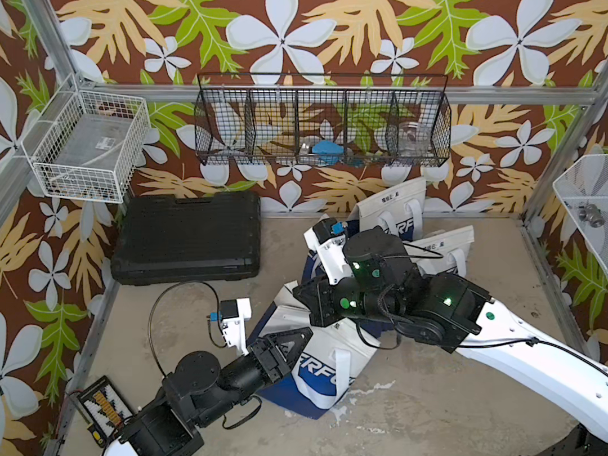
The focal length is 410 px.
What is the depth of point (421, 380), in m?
0.921
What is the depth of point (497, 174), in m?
1.160
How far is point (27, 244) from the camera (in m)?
0.797
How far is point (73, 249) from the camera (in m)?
0.962
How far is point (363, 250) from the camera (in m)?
0.481
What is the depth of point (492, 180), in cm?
117.4
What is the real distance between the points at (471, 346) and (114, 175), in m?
0.682
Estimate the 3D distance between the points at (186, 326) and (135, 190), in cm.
46.8
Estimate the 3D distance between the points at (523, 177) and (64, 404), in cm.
130.2
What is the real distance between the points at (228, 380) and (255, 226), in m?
0.599
